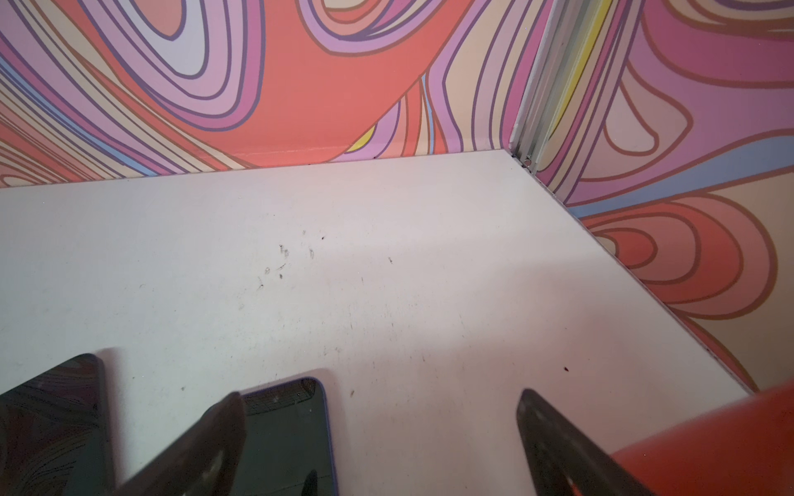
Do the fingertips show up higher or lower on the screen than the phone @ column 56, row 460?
Higher.
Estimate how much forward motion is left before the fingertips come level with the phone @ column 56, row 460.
Approx. 2.1 centimeters.
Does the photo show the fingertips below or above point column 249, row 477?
Above.
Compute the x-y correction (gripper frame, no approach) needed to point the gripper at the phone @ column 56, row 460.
17.6 centimeters to the left, then 7.3 centimeters down.
